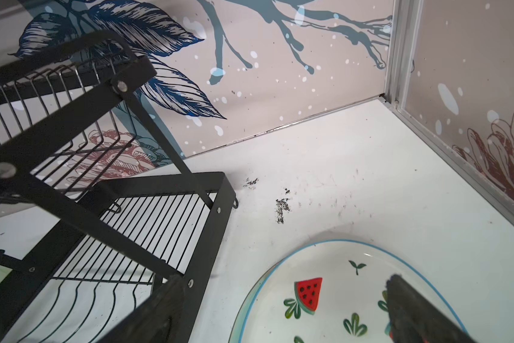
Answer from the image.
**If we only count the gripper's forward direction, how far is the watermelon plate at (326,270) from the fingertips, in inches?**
4.0 in ahead.

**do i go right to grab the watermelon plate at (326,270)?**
yes

